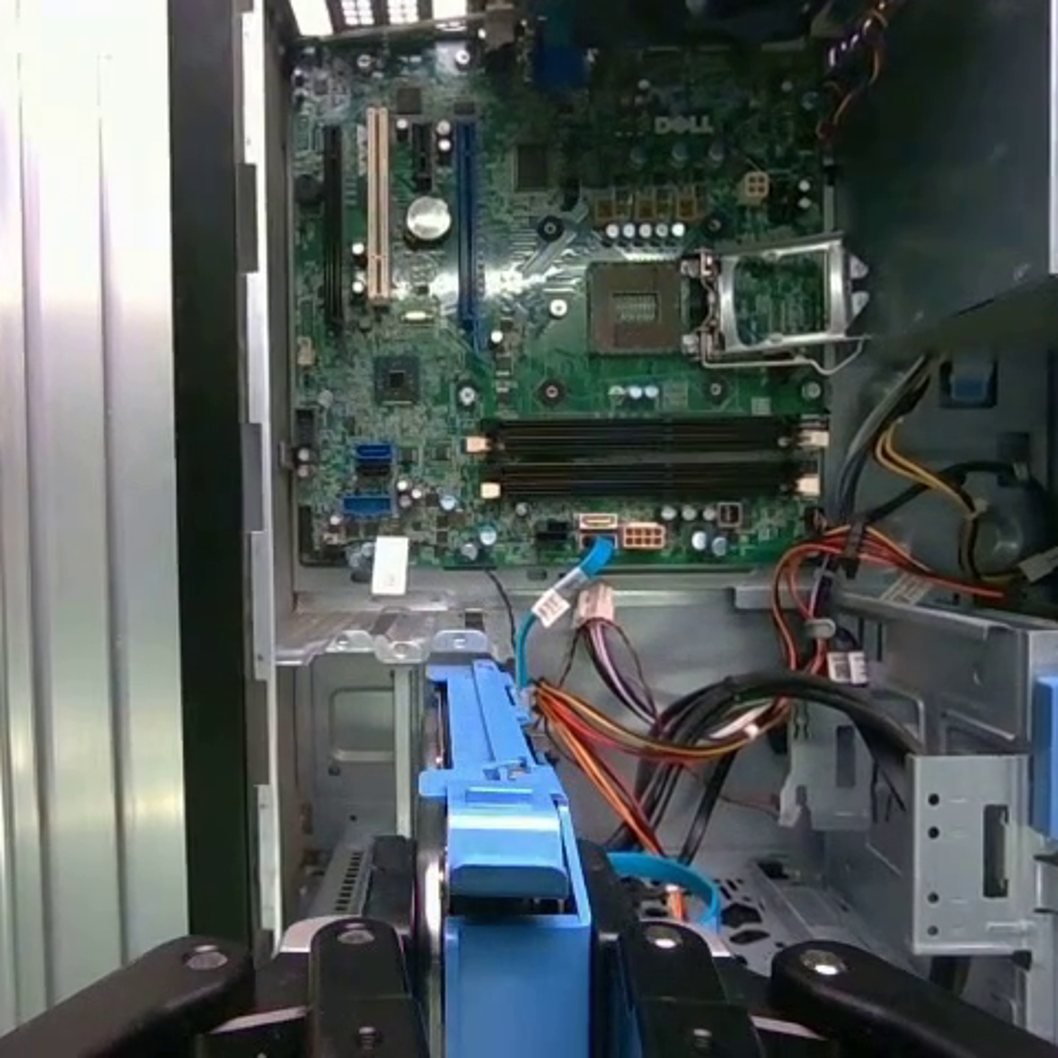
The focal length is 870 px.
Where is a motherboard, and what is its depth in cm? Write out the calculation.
Pixel: (514, 219)
Edge pixels: (558, 62), (558, 563)
Size in the image = 563 − 62 = 501 px
Actual size ≈ 22.9 cm
Depth = focal length × actual size ÷ size in the image = 870 × 22.9 ÷ 501 = 39.8 cm
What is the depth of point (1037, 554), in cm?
39.9
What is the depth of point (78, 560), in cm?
43.3
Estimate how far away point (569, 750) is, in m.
0.360
